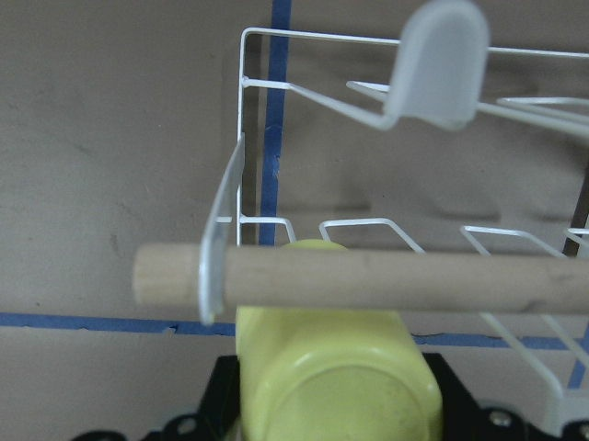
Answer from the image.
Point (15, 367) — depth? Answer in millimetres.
Approx. 286 mm.
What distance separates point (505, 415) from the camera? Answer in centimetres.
Approx. 10.7 cm.
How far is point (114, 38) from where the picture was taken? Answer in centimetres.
Approx. 22.9 cm.
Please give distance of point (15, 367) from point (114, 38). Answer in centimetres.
Approx. 22.4 cm.
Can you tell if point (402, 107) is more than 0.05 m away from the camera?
Yes.
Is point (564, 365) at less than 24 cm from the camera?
No.
